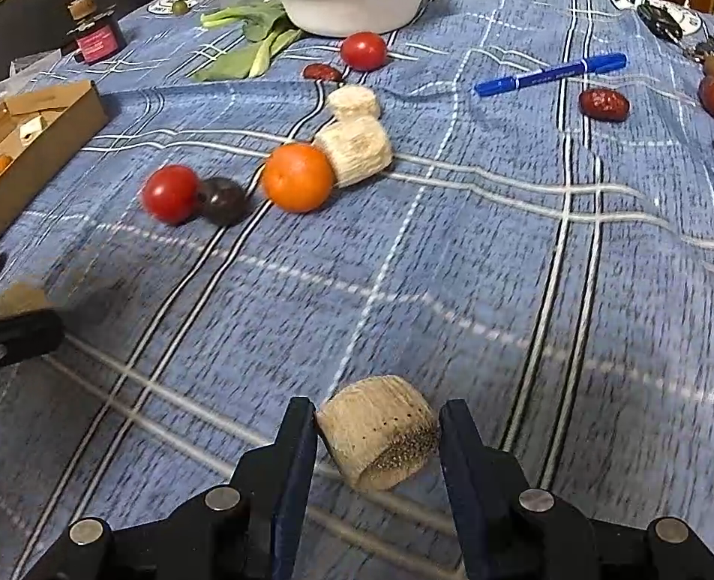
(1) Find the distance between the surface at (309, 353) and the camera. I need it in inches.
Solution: 6.7 inches, roughly.
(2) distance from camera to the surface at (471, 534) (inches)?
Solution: Looks like 2.9 inches.
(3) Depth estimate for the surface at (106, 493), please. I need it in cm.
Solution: Estimated at 14.4 centimeters.
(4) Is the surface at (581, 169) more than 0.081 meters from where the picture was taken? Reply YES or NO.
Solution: YES
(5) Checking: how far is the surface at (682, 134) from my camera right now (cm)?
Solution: The surface at (682, 134) sits about 21.6 centimeters away.
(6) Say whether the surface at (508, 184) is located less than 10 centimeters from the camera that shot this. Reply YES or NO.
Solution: NO
